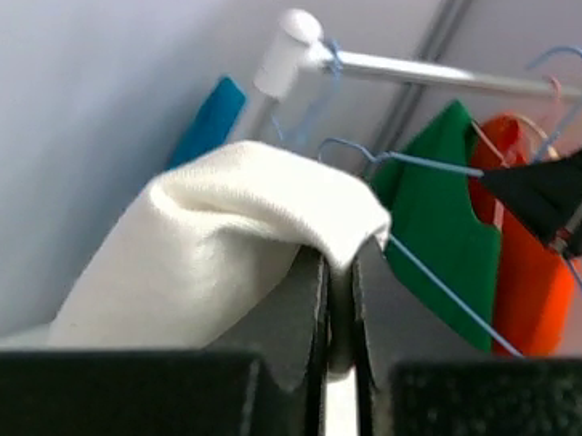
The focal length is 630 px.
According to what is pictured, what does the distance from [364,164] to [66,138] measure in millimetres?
549

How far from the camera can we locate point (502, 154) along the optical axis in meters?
0.83

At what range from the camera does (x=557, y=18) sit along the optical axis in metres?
0.82

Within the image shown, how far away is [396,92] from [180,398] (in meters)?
0.97

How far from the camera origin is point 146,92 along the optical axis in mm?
658

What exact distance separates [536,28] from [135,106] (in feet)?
1.85

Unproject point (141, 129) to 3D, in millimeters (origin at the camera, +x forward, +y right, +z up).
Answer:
(692, -161, 98)

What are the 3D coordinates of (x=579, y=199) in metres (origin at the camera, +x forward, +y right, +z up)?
(0.419, 0.201, 0.012)

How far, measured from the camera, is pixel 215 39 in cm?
66.6

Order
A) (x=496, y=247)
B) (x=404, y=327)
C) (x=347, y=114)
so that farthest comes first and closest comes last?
1. (x=347, y=114)
2. (x=496, y=247)
3. (x=404, y=327)

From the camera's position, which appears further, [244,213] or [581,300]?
[581,300]

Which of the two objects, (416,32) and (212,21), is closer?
(212,21)

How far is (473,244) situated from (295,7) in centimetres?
33.7

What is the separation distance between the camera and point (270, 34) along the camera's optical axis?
0.71m

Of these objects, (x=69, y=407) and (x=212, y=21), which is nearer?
(x=69, y=407)

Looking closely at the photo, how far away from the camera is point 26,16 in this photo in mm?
523

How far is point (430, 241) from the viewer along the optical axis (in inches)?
31.20

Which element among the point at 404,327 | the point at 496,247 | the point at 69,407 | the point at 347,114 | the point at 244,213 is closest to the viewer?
the point at 69,407

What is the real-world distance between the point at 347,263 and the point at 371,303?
0.073 feet

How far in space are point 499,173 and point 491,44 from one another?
50.4 centimetres

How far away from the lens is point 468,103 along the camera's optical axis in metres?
0.95

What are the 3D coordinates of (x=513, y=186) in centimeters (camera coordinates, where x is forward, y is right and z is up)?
(46.4, 17.0, 2.4)

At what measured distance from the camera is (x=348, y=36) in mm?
804
